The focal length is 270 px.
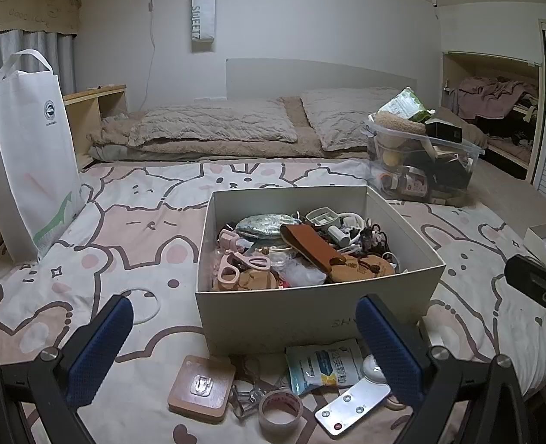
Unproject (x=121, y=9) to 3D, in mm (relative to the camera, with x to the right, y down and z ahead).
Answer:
(-766, -1153, 901)

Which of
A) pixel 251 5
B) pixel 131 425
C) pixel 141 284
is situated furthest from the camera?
pixel 251 5

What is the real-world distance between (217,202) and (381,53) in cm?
142.9

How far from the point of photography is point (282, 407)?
239 mm

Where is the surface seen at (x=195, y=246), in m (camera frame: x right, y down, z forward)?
(-0.153, 0.049, 0.512)

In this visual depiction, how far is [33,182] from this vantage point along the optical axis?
353mm

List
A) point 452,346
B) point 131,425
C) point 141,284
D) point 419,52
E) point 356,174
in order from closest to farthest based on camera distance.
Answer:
point 131,425 < point 452,346 < point 141,284 < point 356,174 < point 419,52

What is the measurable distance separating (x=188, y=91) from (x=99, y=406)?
4.605ft

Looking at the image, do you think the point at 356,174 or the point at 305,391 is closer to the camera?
the point at 305,391

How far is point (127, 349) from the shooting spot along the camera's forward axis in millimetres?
278

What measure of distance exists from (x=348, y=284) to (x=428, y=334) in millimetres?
191

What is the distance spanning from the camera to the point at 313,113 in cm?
114.8

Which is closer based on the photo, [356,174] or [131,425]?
[131,425]

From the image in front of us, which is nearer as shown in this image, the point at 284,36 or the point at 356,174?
the point at 356,174

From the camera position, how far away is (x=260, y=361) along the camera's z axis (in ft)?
0.972

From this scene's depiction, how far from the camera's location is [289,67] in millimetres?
1234

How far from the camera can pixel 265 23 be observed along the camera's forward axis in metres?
1.097

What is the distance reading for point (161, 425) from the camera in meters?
0.198

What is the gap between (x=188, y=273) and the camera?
0.437m

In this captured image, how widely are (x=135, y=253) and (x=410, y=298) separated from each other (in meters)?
0.474

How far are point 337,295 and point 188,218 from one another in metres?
0.431

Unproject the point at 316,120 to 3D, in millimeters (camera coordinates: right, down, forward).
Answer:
(202, -449, 1119)
